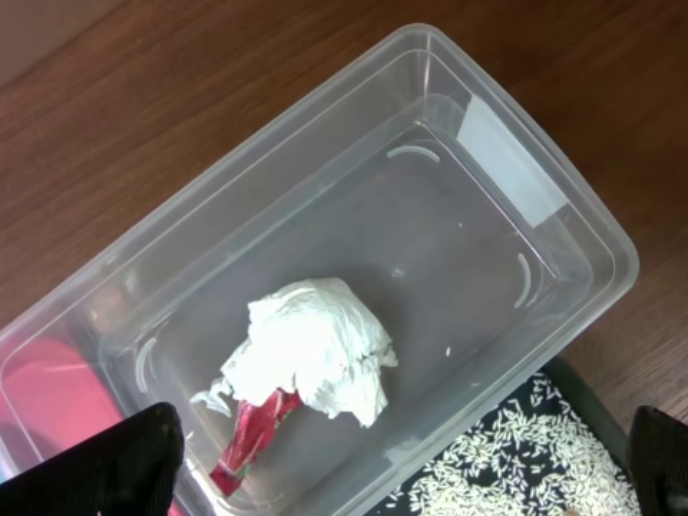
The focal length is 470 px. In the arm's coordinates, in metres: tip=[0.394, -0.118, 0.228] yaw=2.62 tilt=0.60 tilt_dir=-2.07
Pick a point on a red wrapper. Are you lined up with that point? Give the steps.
Red wrapper: pixel (260, 420)
Going straight down, the gripper lands at: (410, 363)
Error right in the image ≈ -0.097 m
Error up in the image ≈ -0.036 m
Image right, in the arm's axes = (cos(yaw), sin(yaw)) = (cos(2.62), sin(2.62)) = (-0.867, 0.498)
Image up, in the arm's axes = (-sin(yaw), cos(yaw)) = (-0.498, -0.867)
Move = error right × image right + error up × image up = -0.097 × (-0.867, 0.498) + (-0.036) × (-0.498, -0.867) = (0.102, -0.017) m
Goal = tip + move = (0.394, -0.118) + (0.102, -0.017) = (0.496, -0.135) m
Length of the move = √(0.102² + (-0.017)²) = 0.103 m
Lined up (within 0.02 m)? 0.103 ≥ 0.02, so no
